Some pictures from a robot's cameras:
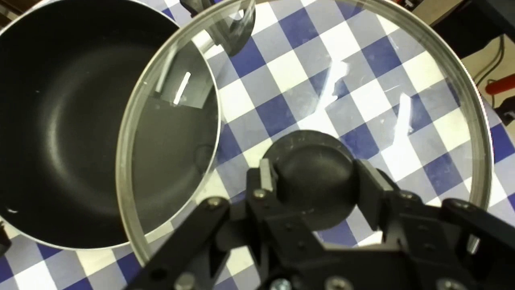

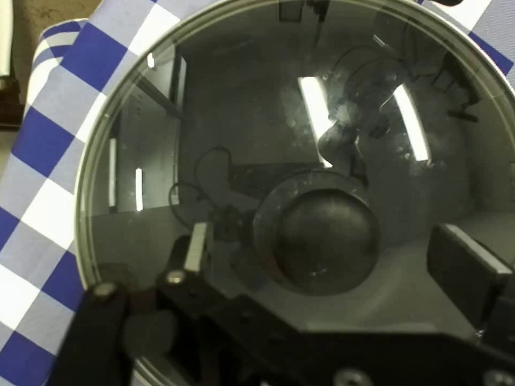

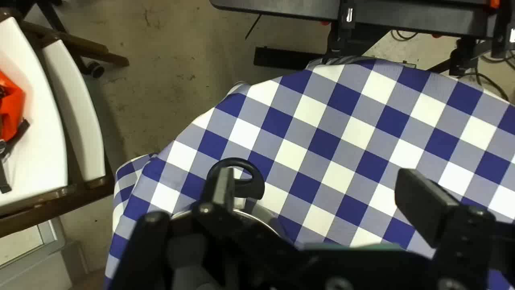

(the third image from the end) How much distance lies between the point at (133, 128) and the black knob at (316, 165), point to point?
They're about 12.5 cm apart.
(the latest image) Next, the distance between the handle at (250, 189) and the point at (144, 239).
Best guess: 31.3 cm.
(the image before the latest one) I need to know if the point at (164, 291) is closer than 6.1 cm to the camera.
no
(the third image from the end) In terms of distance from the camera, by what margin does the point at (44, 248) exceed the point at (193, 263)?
My estimate is 28.7 cm.
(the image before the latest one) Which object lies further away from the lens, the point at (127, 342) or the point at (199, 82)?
The point at (199, 82) is deeper.
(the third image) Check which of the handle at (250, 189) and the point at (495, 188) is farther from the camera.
I'd go with the point at (495, 188).
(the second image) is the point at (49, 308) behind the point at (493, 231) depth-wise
yes
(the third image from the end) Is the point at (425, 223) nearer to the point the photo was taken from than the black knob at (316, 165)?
yes
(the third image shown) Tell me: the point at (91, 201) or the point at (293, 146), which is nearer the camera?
The point at (293, 146).
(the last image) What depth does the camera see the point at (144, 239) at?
Maybe 9.7 cm.
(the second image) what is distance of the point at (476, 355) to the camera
Its depth is about 8.0 cm.
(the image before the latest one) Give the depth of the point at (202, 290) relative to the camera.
Roughly 10.9 cm from the viewpoint.
